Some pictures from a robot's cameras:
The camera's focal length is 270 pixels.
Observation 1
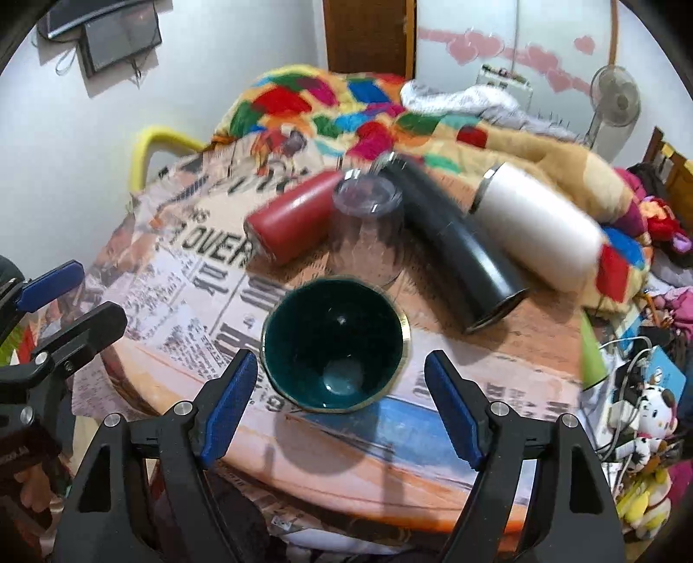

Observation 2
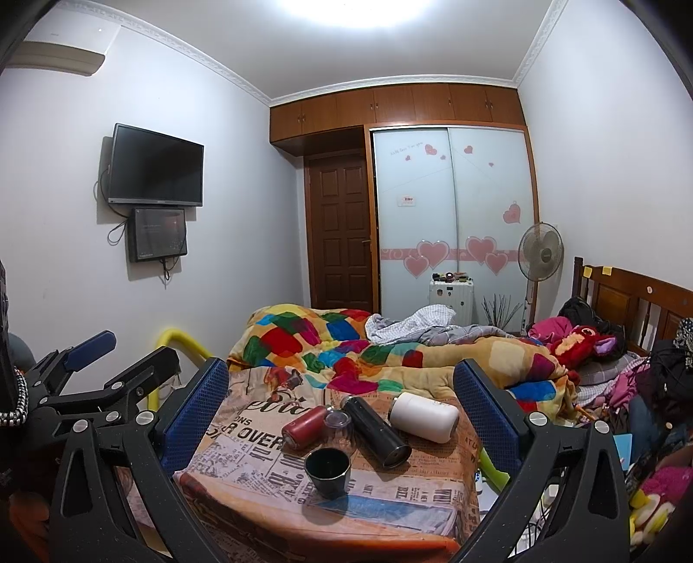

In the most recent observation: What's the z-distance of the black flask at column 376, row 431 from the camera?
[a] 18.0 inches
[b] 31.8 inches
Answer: a
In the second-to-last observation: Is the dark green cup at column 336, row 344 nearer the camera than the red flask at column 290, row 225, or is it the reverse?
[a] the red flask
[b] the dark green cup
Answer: b
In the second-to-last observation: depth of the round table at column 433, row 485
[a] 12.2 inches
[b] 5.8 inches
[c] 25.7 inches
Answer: b
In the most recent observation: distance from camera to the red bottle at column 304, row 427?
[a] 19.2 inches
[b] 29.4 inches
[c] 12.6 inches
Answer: a
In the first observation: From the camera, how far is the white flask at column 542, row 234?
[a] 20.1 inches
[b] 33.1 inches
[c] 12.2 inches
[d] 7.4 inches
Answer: d
